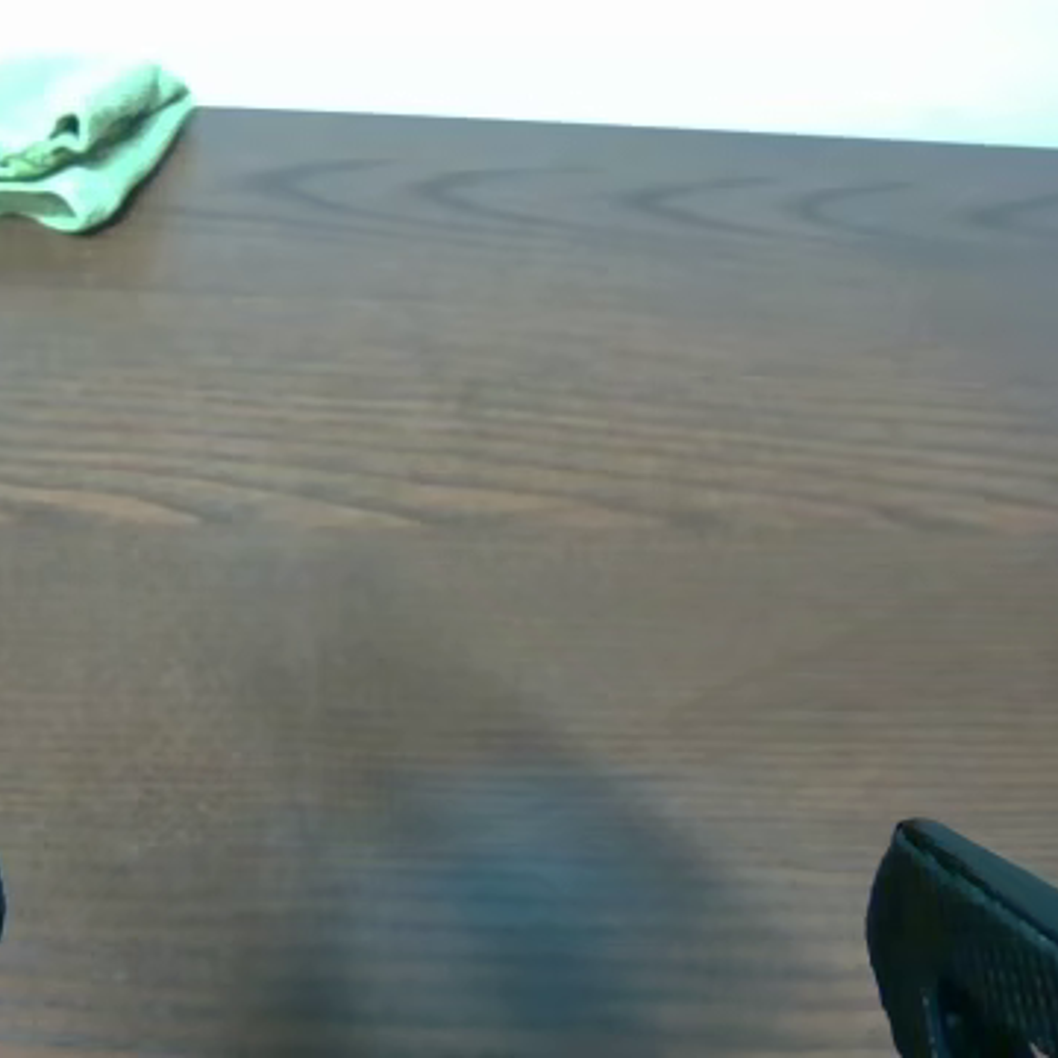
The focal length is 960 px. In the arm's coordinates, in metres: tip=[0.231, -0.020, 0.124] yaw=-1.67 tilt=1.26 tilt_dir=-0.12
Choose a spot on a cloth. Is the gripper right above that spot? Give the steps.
Cloth: at (39, 130)
Going straight down, the gripper lands: below the picture
Offset right in the picture ≈ -0.172 m
Offset up in the picture ≈ 0.387 m
Picture right, in the arm's axes = (cos(yaw), sin(yaw)) = (cos(-1.67), sin(-1.67)) = (-0.099, -0.995)
Picture up, in the arm's axes = (-sin(yaw), cos(yaw)) = (0.995, -0.099)
Move = offset right × picture right + offset up × picture up = -0.172 × (-0.099, -0.995) + 0.387 × (0.995, -0.099) = (0.402, 0.133) m
Goal = tip + move = (0.231, -0.020) + (0.402, 0.133) = (0.633, 0.113) m
Distance to move = √(0.402² + 0.133²) = 0.423 m
Lined up (within 0.02 m)? 0.423 ≥ 0.02, so no
